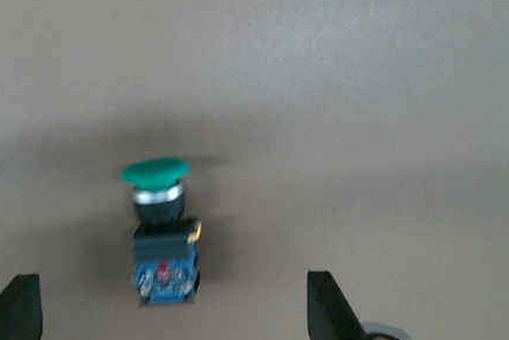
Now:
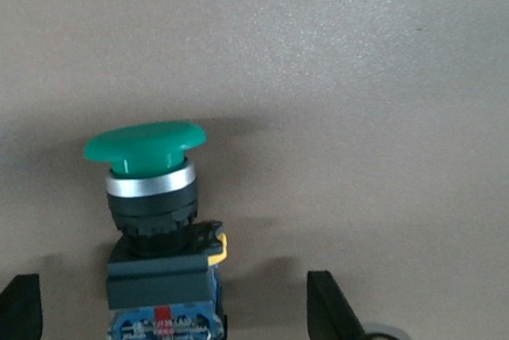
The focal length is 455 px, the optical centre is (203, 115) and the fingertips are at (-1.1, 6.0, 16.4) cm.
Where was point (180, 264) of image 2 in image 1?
[173, 239]
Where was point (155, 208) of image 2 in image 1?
[159, 209]
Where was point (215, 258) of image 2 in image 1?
[193, 237]
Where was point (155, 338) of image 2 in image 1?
[158, 281]
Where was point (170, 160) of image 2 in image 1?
[168, 183]
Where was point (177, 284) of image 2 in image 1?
[171, 251]
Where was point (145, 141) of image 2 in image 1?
[154, 172]
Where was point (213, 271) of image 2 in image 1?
[192, 244]
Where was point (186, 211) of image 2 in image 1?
[177, 211]
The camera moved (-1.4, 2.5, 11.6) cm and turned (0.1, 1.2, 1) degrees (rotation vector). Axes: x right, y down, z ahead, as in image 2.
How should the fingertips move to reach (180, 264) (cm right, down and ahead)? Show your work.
Same point in image 1: (173, 239)
Lens distortion: small
Corrected for the turn = (173, 239) rotated by (-0.1, -1.2, -1) degrees = (166, 241)
Parallax in y = 241 - 264 = -23 px
Pixels from centre = 241 - 115 = 126 px
Depth = (focal length · move down - pixels from centre · move ahead) / parallax = (455 · 2.5 - 126 · 11.6) / (-23) = (1137.5 - 1461.6) / (-23) = -324.1 / (-23) = 14.1 cm
Right of the camera = (x - centre x) · depth / focal length = (180 - 203) · 14.1 / 455 = -0.7 cm
Down from the camera = (y - centre y) · depth / focal length = (264 - 115) · 14.1 / 455 = 4.6 cm
Offset = (right, down, depth) - fingertips = (-0.7, 4.6, 14.1) - (-1.1, 6.0, 16.4) = (0.4, -1.4, -2.3) cm
Would closing now pinch that exact spot? maybe
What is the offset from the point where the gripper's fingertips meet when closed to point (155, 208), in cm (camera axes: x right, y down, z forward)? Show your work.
Same point in image 1: (159, 209)
Lens distortion: small
Corrected for the turn = (159, 209) rotated by (-0.1, -1.2, -1) degrees = (151, 211)
Parallax in x = 151 - 155 = -4 px, too small to triangulate
Estimated depth ≈ 14.4 cm
Right of the camera = (x - centre x) · depth / focal length = (155 - 203) · 14.4 / 455 = -1.5 cm
Down from the camera = (y - centre y) · depth / focal length = (208 - 115) · 14.4 / 455 = 2.9 cm
Offset = (right, down, depth) - fingertips = (-1.5, 2.9, 14.4) - (-1.1, 6.0, 16.4) = (-0.4, -3.1, -2.0) cm
Would closing now pinch that exact spot? no
